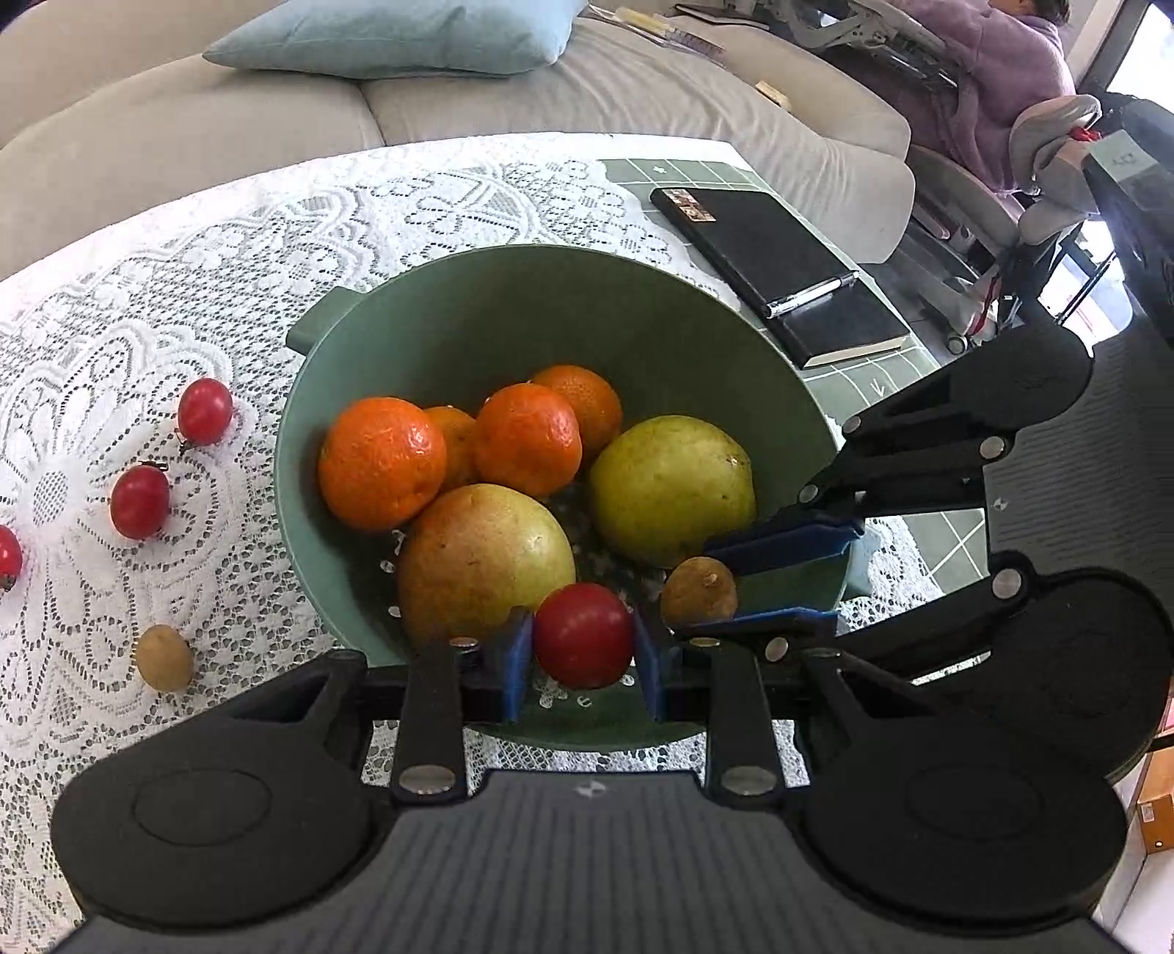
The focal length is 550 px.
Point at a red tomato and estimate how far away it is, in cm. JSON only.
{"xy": [582, 635], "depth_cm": 14.2}
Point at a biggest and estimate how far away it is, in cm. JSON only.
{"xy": [382, 461], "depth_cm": 16.2}
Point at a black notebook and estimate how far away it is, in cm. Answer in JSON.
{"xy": [777, 265], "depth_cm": 38.5}
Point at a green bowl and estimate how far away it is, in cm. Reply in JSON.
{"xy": [513, 293], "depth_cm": 22.3}
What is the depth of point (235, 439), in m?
0.228
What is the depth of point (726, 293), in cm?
36.9
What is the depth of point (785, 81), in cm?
79.3
